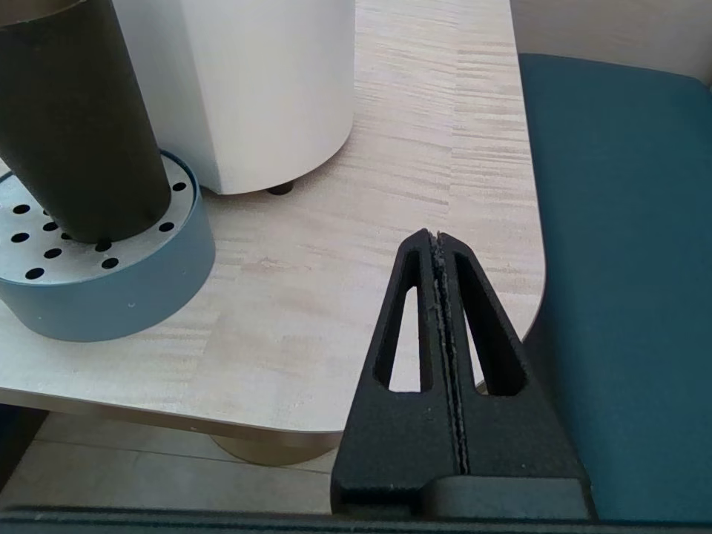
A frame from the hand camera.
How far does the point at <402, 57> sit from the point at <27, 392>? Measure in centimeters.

44.8 cm.

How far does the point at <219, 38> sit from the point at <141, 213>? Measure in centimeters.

10.3 cm.

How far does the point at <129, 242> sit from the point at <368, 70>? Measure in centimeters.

33.0 cm.

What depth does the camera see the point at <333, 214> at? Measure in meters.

0.348 m.

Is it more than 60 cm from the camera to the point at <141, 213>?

No.

